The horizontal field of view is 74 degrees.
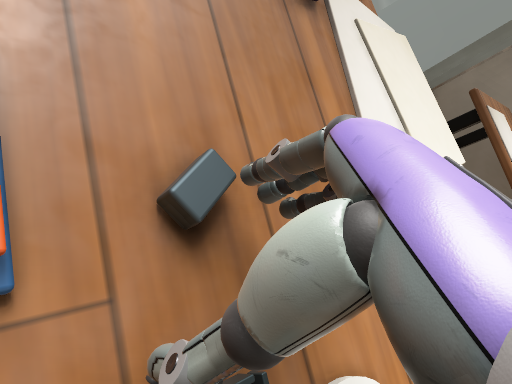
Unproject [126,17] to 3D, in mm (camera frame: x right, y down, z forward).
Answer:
(-88, -119, 234)

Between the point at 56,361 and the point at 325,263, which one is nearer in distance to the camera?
the point at 325,263

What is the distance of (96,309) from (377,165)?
0.143 m

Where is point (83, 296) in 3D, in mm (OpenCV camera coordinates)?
(-80, 49, 160)

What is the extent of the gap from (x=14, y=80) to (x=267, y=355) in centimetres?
17.8

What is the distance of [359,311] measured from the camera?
0.086 metres

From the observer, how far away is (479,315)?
0.173ft

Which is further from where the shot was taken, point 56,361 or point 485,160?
point 485,160

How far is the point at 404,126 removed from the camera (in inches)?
19.01

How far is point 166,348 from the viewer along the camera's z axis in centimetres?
13.3

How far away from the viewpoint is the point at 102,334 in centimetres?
15.9

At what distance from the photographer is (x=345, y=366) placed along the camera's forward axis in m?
0.257

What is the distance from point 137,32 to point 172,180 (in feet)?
0.358

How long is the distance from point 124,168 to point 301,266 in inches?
5.69

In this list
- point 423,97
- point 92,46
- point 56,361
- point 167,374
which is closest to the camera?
point 167,374

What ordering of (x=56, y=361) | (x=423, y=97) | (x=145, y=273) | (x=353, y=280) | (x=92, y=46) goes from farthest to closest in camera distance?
(x=423, y=97)
(x=92, y=46)
(x=145, y=273)
(x=56, y=361)
(x=353, y=280)

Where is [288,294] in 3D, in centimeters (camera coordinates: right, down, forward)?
(0.8, 2.6, 8.5)

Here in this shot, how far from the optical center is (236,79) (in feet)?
0.949

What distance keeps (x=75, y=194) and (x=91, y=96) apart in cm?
6.1

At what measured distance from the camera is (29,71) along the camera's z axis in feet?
0.587

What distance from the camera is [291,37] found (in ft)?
1.239

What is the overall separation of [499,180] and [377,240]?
260.1 centimetres

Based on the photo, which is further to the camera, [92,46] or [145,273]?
[92,46]
